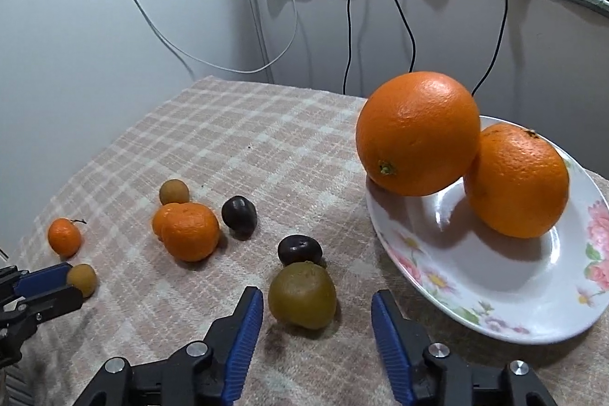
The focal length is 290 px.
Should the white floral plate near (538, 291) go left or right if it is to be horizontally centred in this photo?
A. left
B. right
A

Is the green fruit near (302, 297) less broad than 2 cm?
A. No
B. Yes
A

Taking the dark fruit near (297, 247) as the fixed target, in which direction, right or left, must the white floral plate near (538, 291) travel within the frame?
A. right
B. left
B

